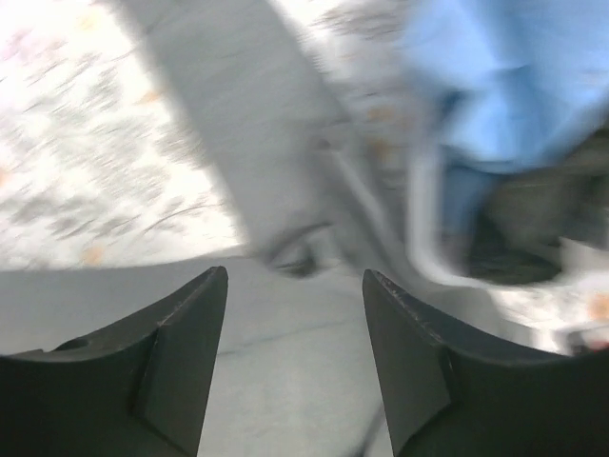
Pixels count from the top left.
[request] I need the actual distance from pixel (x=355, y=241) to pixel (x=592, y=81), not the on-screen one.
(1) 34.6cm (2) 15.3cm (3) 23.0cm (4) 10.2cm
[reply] 3
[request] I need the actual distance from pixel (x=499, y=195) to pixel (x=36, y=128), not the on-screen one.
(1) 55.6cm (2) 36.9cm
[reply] 2
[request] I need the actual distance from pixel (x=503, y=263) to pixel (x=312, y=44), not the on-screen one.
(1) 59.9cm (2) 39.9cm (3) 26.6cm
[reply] 3
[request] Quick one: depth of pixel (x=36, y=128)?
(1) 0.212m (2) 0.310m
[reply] 2
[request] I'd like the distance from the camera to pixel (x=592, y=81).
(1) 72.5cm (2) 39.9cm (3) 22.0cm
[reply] 3
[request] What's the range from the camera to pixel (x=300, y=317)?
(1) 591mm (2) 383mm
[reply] 2
